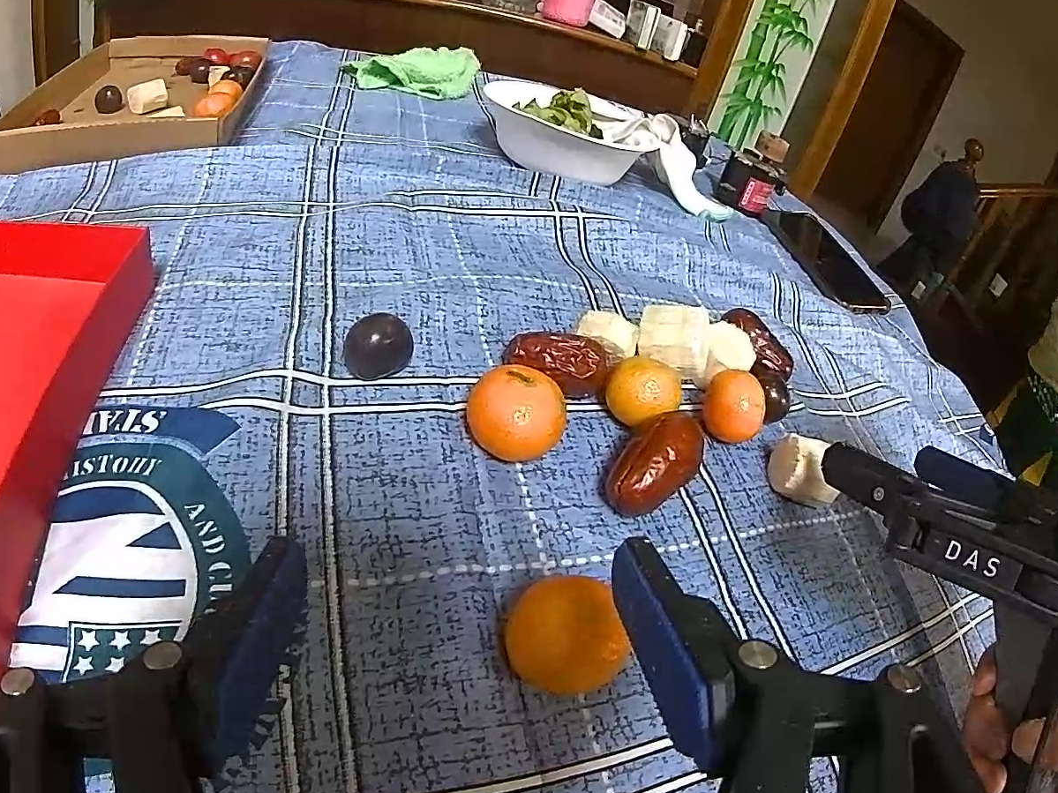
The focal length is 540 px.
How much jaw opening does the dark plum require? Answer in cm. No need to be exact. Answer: 3
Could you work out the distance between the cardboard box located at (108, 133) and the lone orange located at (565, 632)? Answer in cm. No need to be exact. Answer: 39
